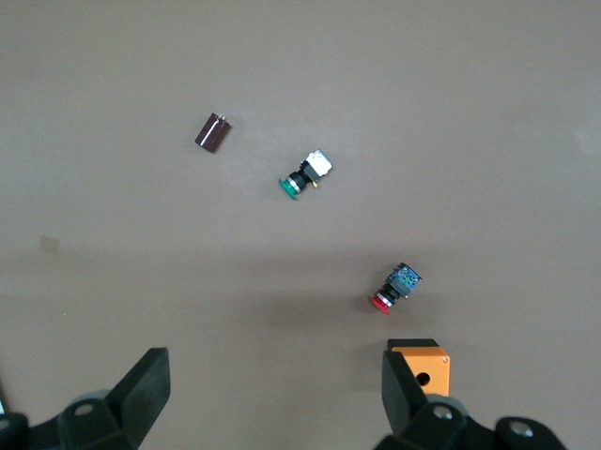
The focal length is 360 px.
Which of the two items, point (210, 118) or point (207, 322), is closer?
point (210, 118)

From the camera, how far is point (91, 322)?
0.587 meters

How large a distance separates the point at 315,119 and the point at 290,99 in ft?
0.158

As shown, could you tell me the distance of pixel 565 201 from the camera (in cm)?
55.6

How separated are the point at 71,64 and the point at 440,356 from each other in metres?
0.701

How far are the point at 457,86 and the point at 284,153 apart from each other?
0.279 metres

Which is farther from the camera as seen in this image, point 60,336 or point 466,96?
point 60,336

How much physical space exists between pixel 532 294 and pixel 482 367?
14.3cm

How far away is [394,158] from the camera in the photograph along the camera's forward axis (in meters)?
0.553

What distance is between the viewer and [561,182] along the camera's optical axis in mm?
554

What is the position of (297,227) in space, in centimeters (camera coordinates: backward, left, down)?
(-56.6, 0.9, 0.1)

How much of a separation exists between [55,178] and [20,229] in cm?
10.2

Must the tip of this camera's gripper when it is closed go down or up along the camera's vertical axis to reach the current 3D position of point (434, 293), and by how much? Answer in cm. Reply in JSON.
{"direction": "down", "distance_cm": 4.7}

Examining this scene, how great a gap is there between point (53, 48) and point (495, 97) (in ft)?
2.203

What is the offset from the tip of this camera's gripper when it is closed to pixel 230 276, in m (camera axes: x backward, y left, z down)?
(-0.412, 0.104, 0.019)

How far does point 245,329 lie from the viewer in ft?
1.918

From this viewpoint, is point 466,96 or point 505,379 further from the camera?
point 505,379

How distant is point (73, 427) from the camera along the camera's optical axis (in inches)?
3.89

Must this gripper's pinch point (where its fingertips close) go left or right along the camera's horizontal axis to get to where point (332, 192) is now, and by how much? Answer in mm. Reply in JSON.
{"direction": "right", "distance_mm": 57}

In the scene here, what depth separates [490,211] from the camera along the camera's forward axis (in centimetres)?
56.0

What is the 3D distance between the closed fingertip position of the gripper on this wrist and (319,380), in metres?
0.471

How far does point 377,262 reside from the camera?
1.871ft

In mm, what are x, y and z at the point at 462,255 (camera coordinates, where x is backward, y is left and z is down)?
(-567, -250, 46)

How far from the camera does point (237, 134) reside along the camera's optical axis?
553mm

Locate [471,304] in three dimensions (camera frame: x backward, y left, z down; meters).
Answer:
(-0.575, -0.269, 0.124)
